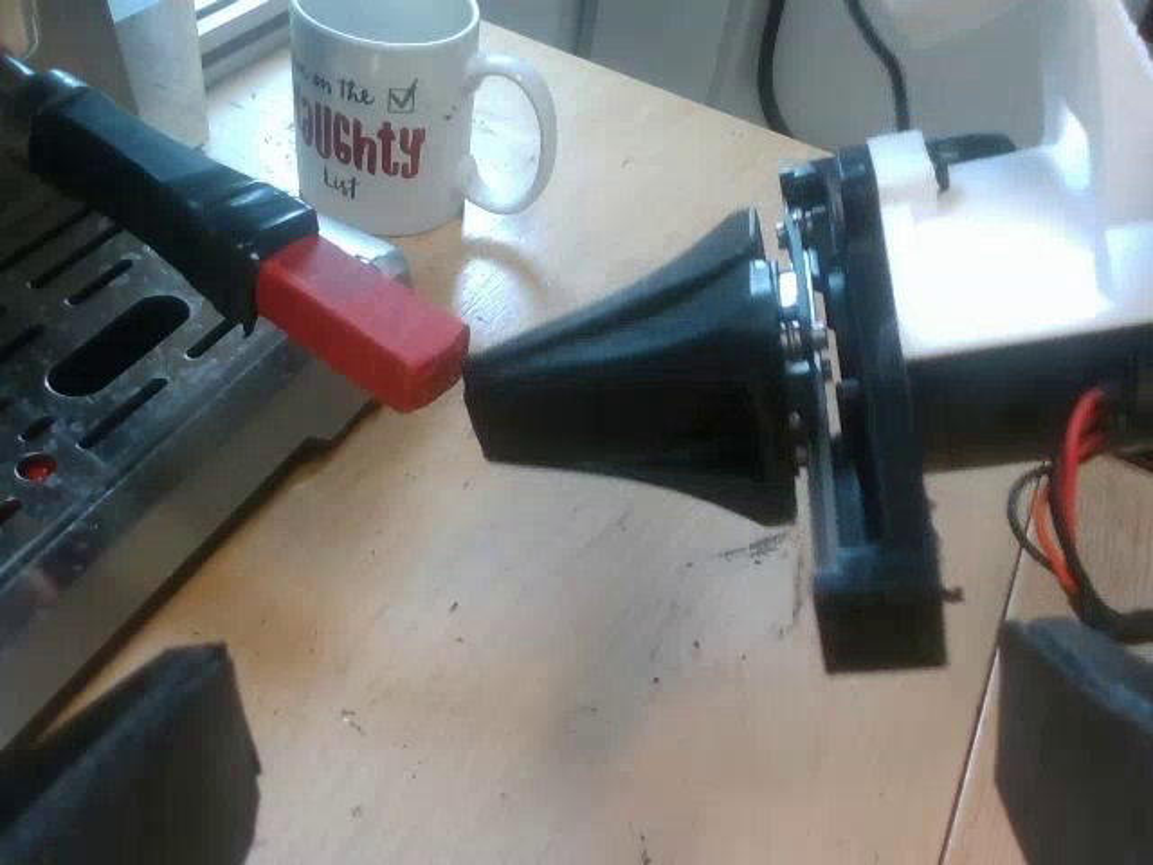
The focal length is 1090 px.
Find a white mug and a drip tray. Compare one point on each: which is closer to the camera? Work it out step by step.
White mug: at (390, 72), depth ≈ 45.5 cm
Drip tray: at (150, 415), depth ≈ 34.0 cm
Comparison: 34.0 < 45.5
Answer: drip tray
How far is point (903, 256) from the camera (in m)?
0.204
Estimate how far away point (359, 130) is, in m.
0.475
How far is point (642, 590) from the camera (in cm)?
39.4
